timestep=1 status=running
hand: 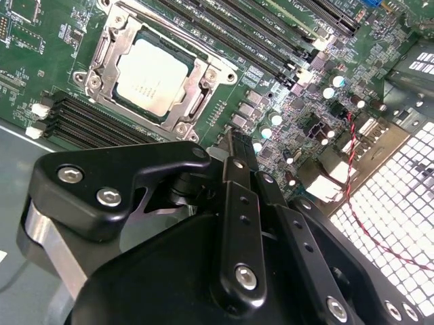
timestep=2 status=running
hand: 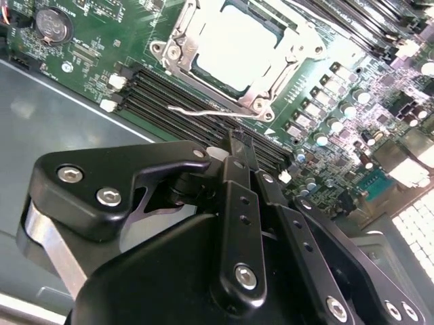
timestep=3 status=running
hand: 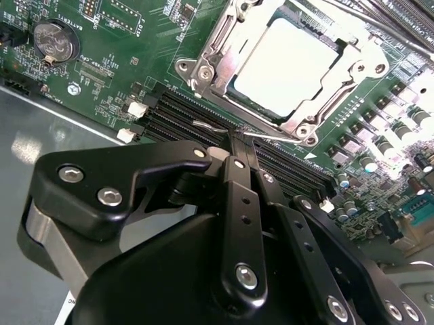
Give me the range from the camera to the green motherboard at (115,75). Approximately 0.157 meters
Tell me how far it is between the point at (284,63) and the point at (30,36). Approximately 0.139 meters
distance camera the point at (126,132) Approximately 0.159 meters
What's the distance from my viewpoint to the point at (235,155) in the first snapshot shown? Approximately 0.141 meters
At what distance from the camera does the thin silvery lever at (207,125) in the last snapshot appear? Approximately 0.171 meters
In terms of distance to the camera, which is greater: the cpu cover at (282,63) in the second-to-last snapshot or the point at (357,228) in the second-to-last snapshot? The point at (357,228) in the second-to-last snapshot
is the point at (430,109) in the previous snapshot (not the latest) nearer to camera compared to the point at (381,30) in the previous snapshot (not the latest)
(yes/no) No
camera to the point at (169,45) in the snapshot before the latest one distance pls Approximately 0.178 meters
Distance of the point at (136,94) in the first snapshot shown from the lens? Approximately 0.190 meters
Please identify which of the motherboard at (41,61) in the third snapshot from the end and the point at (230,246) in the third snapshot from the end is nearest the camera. The point at (230,246) in the third snapshot from the end
